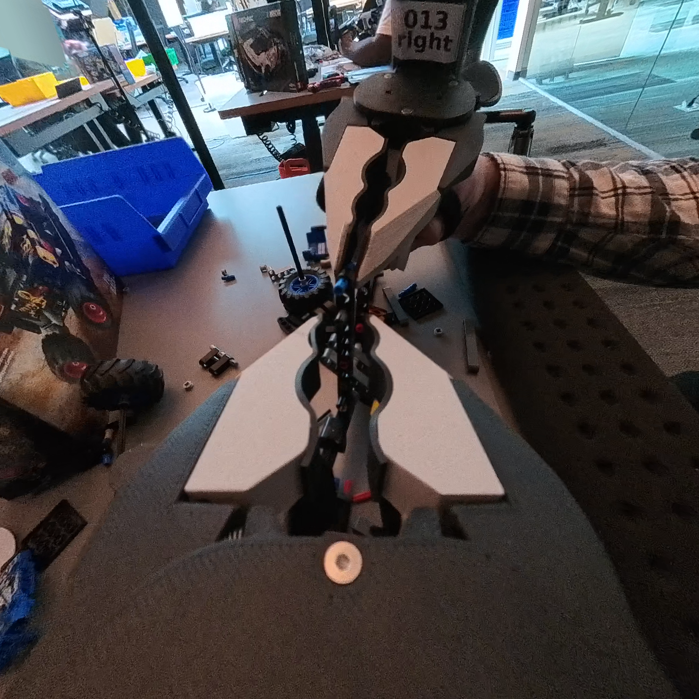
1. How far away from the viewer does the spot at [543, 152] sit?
2076 mm or so.
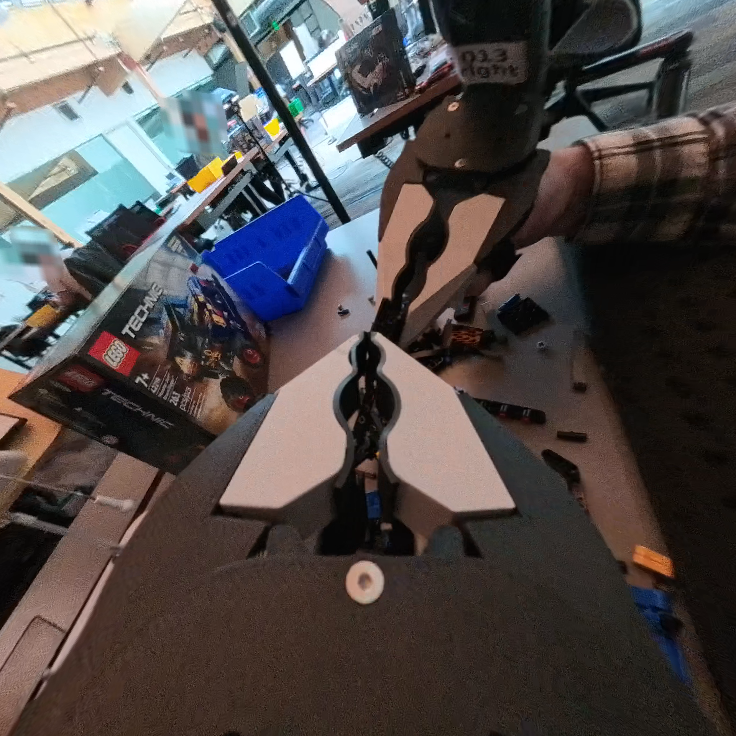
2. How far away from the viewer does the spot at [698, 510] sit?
143 mm or so.
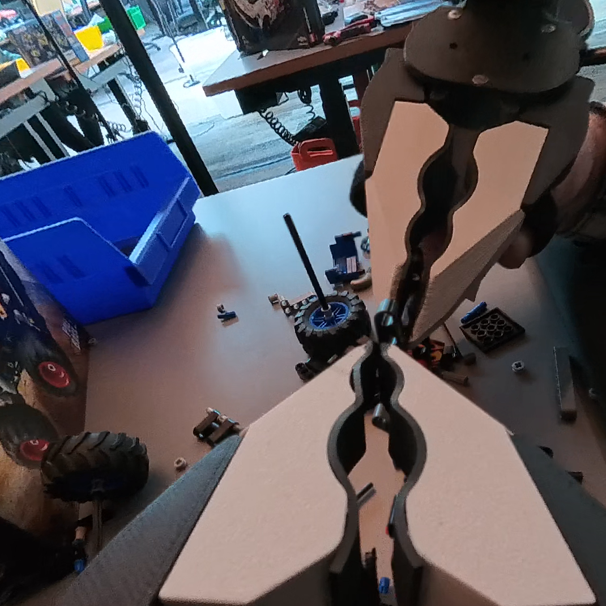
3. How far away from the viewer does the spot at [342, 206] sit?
535 mm or so.
